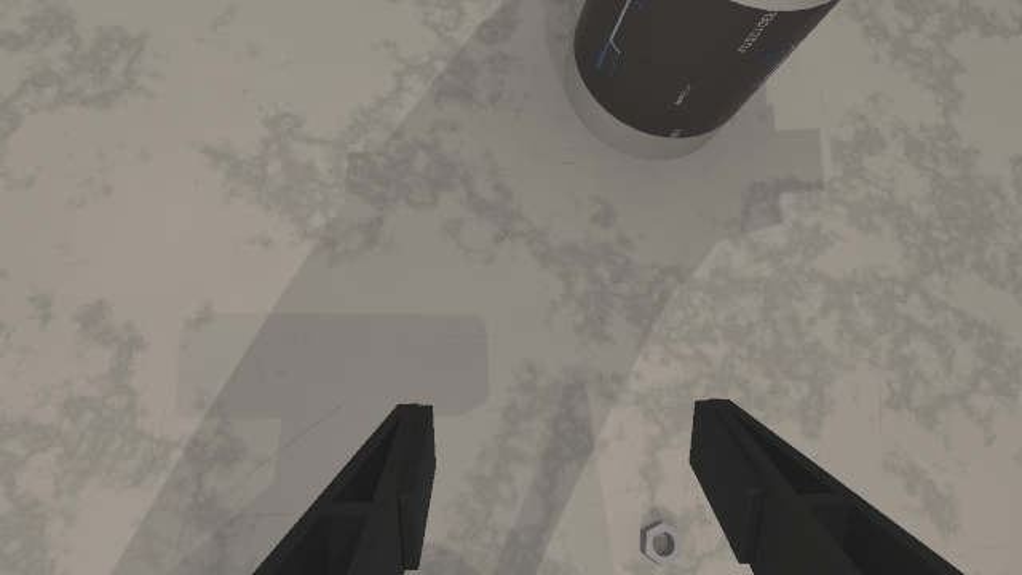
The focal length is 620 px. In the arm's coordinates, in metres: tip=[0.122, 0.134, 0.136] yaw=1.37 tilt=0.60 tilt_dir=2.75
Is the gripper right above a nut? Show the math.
Nut: at (671, 547)
Spot straight below the gripper: (509, 441)
Offset right in the picture ≈ 0.044 m
Offset up in the picture ≈ -0.029 m
Picture right, in the arm's axes = (cos(yaw), sin(yaw)) = (cos(1.37), sin(1.37)) = (0.199, 0.980)
Picture up, in the arm's axes = (-sin(yaw), cos(yaw)) = (-0.980, 0.199)
Move = offset right × picture right + offset up × picture up = 0.044 × (0.199, 0.980) + (-0.029) × (-0.980, 0.199) = (0.037, 0.037) m
Target = tip + move = (0.122, 0.134) + (0.037, 0.037) = (0.159, 0.171) m
Distance to move = √(0.037² + 0.037²) = 0.052 m
Lined up (within 0.02 m)? 0.052 ≥ 0.02, so no
